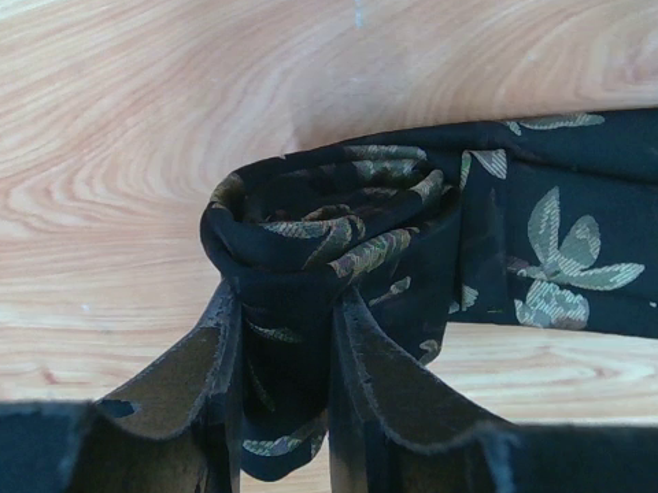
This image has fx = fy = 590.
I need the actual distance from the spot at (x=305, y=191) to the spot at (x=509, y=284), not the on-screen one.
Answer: 7.2 centimetres.
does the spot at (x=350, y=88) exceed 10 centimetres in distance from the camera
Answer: Yes.
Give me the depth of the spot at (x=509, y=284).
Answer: 18.5 centimetres.
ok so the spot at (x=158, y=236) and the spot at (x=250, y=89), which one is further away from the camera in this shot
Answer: The spot at (x=158, y=236).
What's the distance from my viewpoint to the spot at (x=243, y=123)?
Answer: 19.5 centimetres.
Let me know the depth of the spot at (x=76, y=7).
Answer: 19.5 centimetres.
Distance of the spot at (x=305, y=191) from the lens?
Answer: 15.8 centimetres.
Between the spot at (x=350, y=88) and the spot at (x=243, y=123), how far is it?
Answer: 3.8 centimetres.
